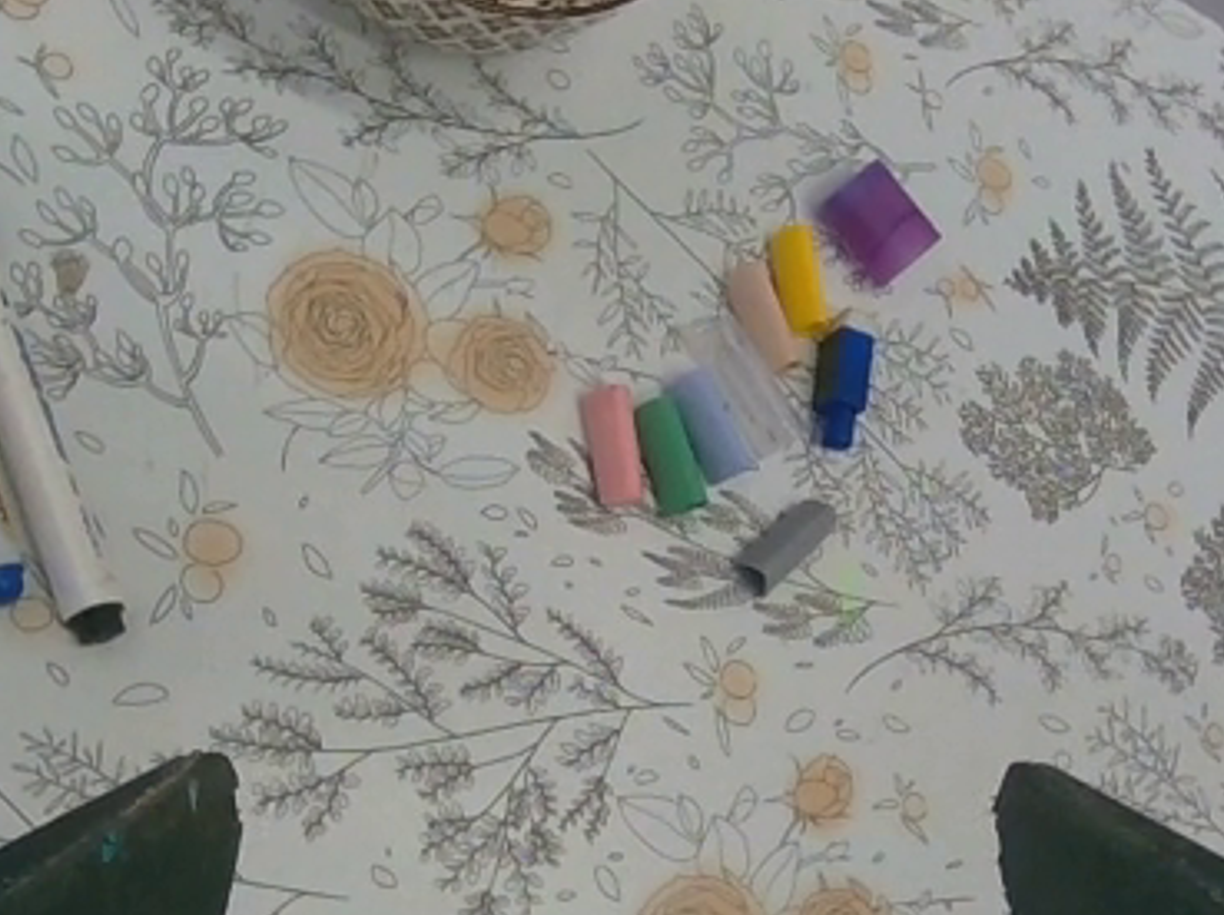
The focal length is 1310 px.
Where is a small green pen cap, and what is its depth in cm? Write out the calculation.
Pixel: (665, 442)
Edge pixels: (651, 404), (687, 511)
Size in pixels = sqrt((687 - 651)**2 + (511 - 404)**2) = 113 px
Physical size ~ 3.0 cm
Distance = focal length * physical size / size in pixels = 1310 * 3.0 / 113 = 34.8 cm
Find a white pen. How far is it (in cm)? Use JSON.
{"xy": [91, 605], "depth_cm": 27.9}
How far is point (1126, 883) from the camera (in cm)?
11.4
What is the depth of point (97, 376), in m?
0.299
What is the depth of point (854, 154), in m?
0.394
